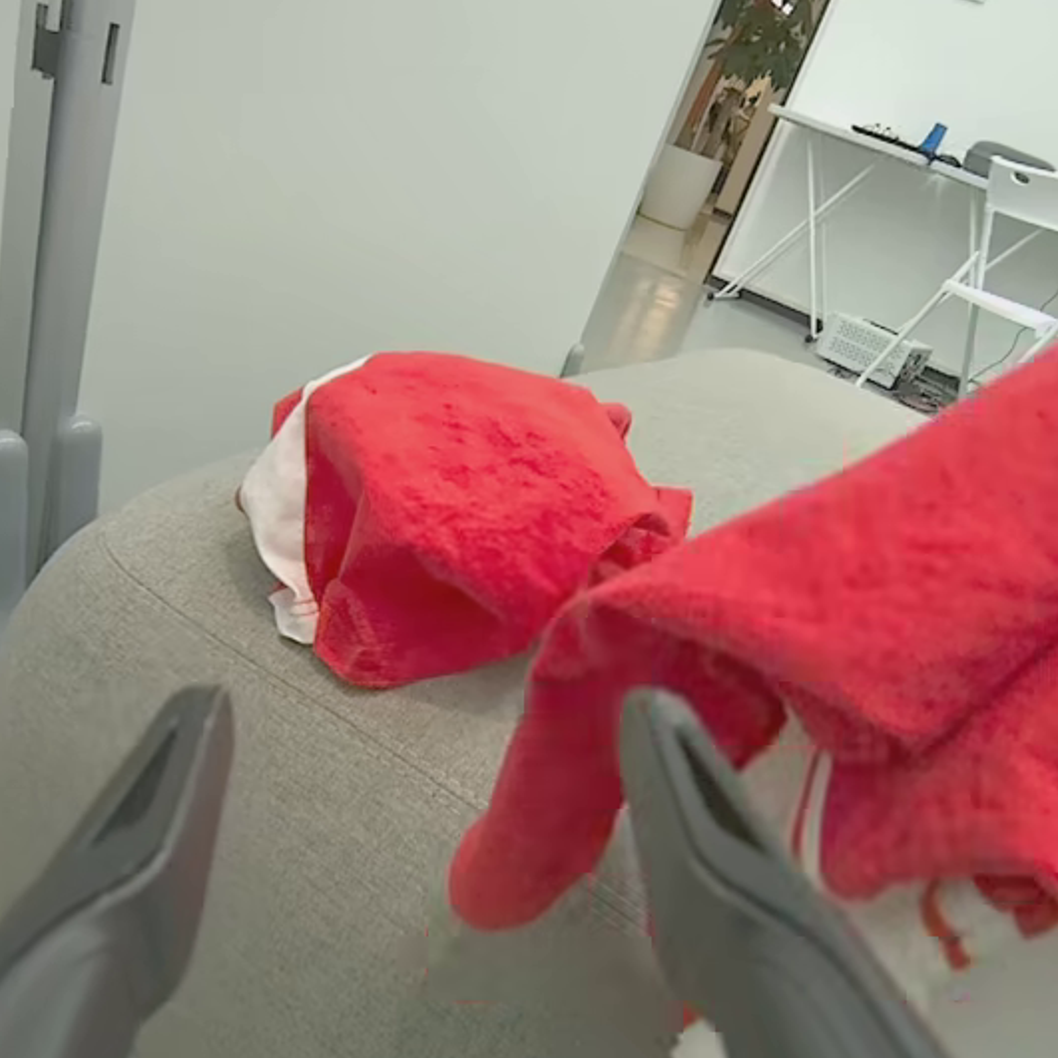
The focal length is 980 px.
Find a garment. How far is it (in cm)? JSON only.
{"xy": [445, 495], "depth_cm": 33.8}
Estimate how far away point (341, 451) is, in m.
0.356
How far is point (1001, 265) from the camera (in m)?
2.921
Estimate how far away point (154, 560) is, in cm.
41.6
